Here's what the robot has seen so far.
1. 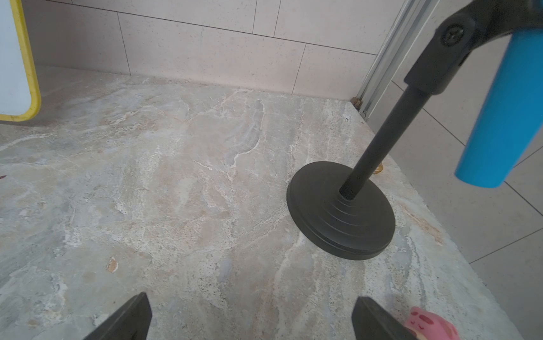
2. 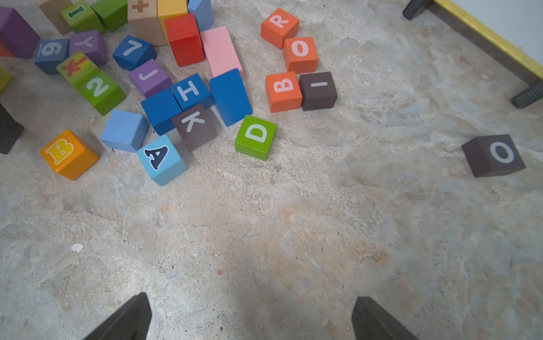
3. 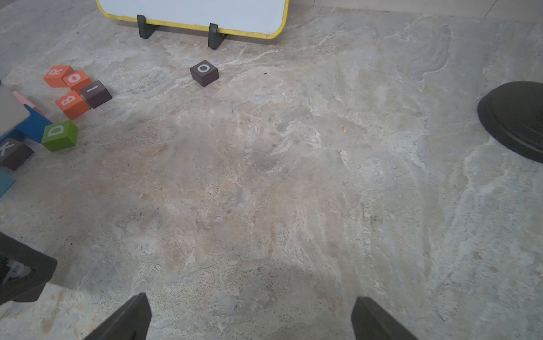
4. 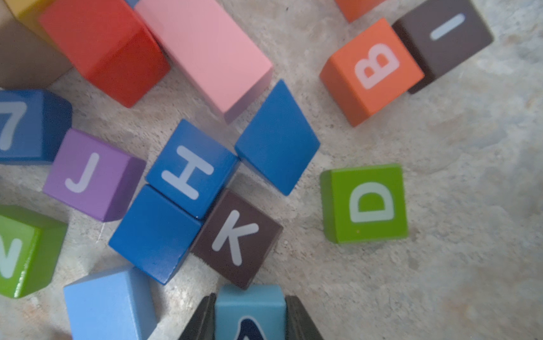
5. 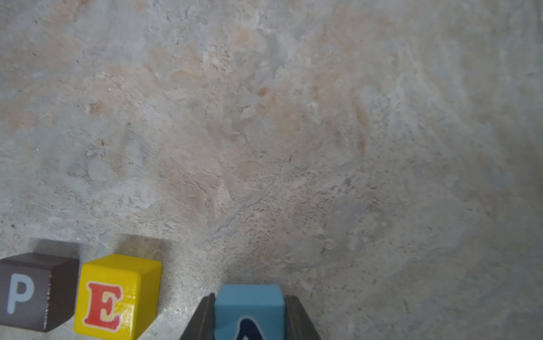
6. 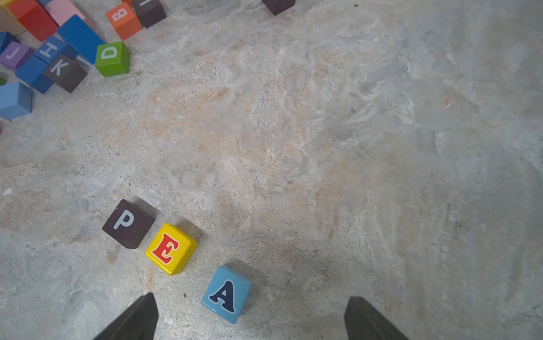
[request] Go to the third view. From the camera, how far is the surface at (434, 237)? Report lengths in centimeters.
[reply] 21cm
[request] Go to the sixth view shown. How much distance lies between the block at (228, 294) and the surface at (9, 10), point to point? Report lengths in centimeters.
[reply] 41cm
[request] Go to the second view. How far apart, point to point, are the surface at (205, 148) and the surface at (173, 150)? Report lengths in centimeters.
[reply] 3cm
